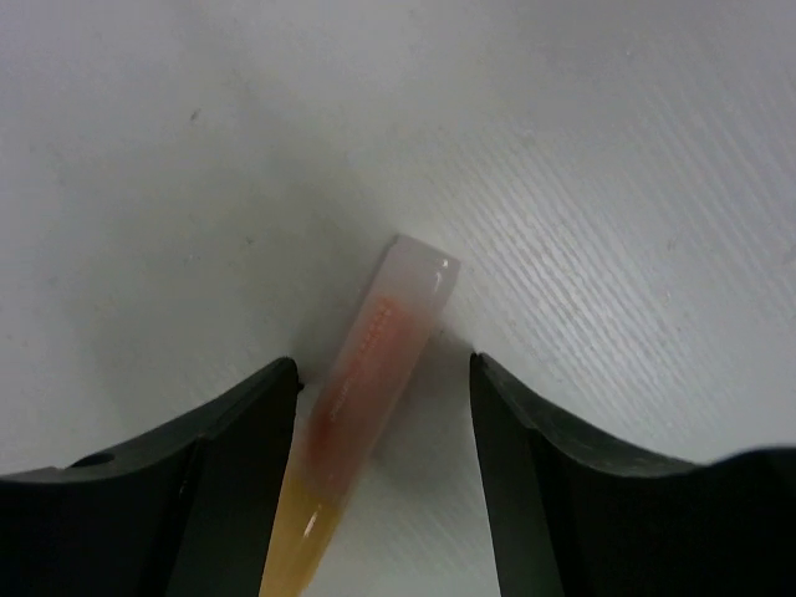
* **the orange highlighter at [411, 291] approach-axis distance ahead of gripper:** 1.6 centimeters
